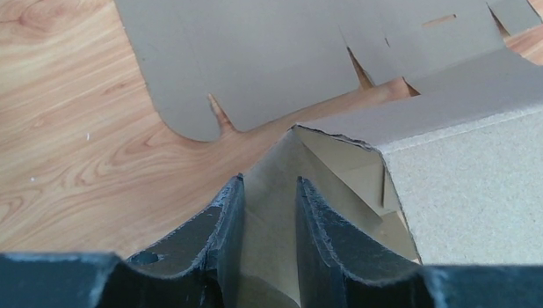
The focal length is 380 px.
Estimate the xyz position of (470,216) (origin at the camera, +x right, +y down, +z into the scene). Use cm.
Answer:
(5.2, 1.6, 9.9)

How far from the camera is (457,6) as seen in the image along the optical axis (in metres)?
0.518

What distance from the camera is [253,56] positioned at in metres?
0.438

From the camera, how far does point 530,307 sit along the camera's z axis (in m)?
0.032

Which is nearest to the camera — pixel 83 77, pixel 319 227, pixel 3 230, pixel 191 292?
pixel 191 292

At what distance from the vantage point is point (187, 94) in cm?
41.4

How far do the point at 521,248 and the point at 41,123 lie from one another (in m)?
0.411

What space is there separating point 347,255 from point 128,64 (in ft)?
1.270

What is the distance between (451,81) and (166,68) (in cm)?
36.2

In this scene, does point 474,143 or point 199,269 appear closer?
point 199,269

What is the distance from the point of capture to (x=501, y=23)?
527mm

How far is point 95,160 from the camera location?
15.16 inches

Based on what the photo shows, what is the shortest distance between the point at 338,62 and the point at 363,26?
6.3 cm

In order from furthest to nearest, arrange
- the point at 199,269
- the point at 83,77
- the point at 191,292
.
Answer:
the point at 83,77 → the point at 199,269 → the point at 191,292

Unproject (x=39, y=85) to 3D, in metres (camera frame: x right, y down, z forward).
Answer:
(-0.236, -0.070, 0.383)

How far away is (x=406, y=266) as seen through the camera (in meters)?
0.072

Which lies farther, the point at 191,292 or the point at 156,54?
the point at 156,54

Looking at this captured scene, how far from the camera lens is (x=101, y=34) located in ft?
1.325

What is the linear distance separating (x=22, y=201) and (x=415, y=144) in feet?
1.266

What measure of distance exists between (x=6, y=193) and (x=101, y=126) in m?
0.106

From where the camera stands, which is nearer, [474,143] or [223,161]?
[474,143]

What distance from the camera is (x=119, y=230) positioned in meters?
0.382

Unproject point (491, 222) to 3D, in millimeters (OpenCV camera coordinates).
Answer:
(58, 18, 99)
